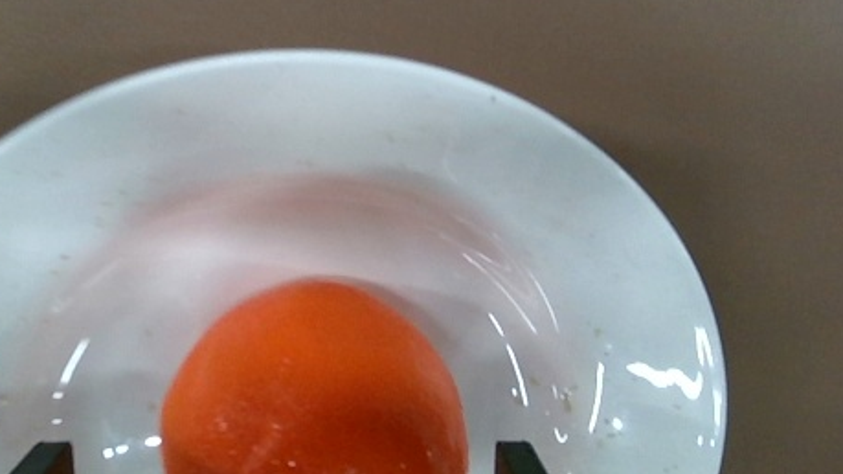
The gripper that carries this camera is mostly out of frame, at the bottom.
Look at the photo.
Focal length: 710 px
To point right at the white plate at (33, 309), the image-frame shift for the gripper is up.
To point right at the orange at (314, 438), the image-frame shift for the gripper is up.
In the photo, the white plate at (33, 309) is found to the left of the gripper.
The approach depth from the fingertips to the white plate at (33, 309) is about 1.8 cm.
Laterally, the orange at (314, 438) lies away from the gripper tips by 0.7 cm right.
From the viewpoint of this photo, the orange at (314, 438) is 14.6 cm away.
